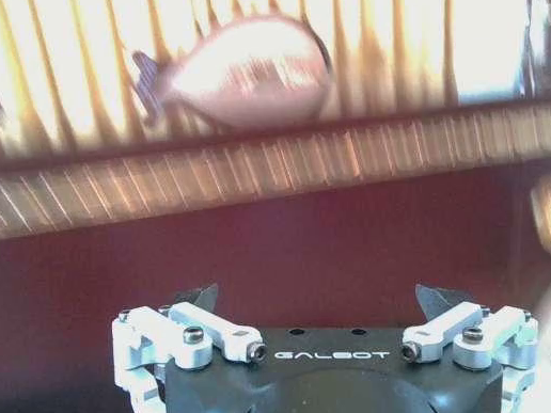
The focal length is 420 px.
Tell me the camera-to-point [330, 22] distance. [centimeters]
approx. 198 cm

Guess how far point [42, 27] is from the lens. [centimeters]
approx. 184 cm

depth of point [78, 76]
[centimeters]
approx. 193 cm

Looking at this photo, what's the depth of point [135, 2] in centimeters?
approx. 183 cm

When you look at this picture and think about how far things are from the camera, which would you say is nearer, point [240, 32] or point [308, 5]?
point [240, 32]

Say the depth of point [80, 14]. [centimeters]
approx. 183 cm

